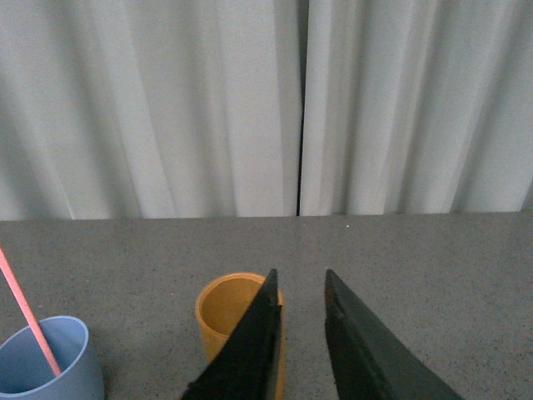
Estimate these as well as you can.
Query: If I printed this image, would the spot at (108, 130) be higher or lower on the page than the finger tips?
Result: higher
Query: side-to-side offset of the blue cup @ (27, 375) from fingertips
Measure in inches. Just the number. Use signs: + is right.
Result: -9.3
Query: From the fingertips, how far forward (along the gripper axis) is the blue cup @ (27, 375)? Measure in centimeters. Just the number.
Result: 11.1
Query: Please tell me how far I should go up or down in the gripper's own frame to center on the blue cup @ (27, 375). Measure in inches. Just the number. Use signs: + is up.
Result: -8.9
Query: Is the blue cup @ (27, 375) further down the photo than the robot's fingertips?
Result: yes
